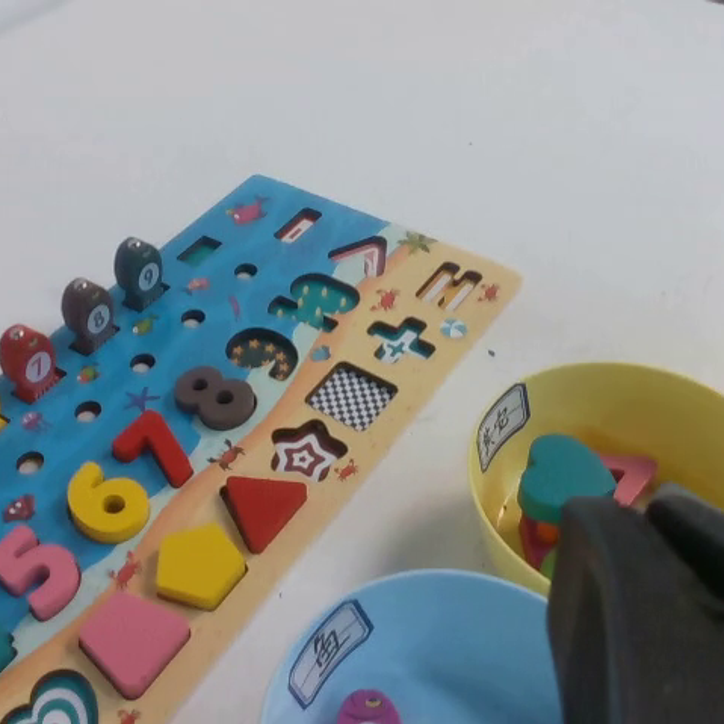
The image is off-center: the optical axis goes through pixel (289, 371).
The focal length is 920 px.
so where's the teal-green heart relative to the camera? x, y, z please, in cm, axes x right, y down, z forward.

(10.7, 3.7, 35.5)

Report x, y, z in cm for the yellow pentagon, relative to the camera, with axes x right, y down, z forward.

(-3.5, 7.5, 36.1)

